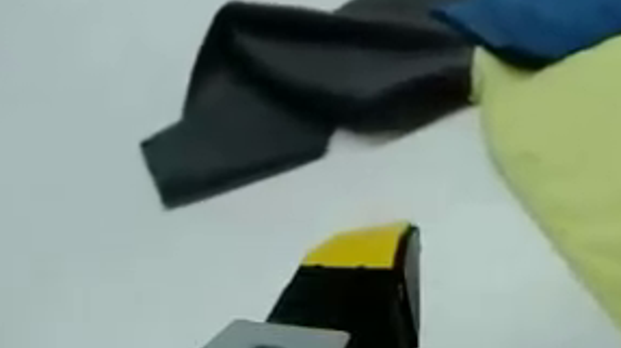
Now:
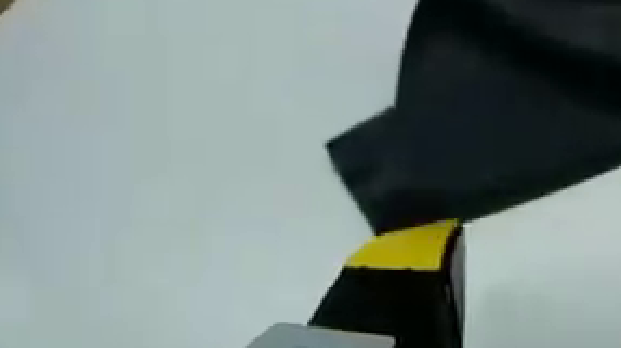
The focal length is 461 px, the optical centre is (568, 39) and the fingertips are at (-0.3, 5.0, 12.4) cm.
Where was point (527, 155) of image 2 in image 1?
[251, 152]
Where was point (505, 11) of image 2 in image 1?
[250, 55]
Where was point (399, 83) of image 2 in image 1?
[186, 104]
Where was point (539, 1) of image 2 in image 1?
[278, 46]
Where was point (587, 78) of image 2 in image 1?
[298, 101]
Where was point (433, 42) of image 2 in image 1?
[210, 75]
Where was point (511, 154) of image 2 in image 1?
[242, 151]
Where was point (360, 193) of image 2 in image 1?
[158, 181]
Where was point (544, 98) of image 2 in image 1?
[270, 115]
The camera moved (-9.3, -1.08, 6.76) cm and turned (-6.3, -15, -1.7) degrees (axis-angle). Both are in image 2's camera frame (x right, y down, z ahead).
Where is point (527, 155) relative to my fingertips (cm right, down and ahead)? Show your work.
Same point in image 1: (251, 152)
Lens distortion: too large to triangulate
Depth by eye ≈ 16.1 cm
Right of the camera ≈ -1.5 cm
Down from the camera ≈ 4.2 cm
Offset = (right, down, depth) − fingertips = (-1.5, 4.2, 16.1) − (-0.3, 5.0, 12.4) = (-1.2, -0.8, 3.7) cm
Between the fingers? no
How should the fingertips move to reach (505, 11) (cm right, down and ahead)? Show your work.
Same point in image 1: (250, 55)
Lens distortion: too large to triangulate
Depth by eye ≈ 19.2 cm
Right of the camera = (x − centre x) × depth ÷ focal length = (505 − 568) × 19.2 ÷ 461 = -2.6 cm
Down from the camera = (y − centre y) × depth ÷ focal length = (11 − 39) × 19.2 ÷ 461 = -1.2 cm
Offset = (right, down, depth) − fingertips = (-2.6, -1.2, 19.2) − (-0.3, 5.0, 12.4) = (-2.3, -6.2, 6.8) cm
Between the fingers? no
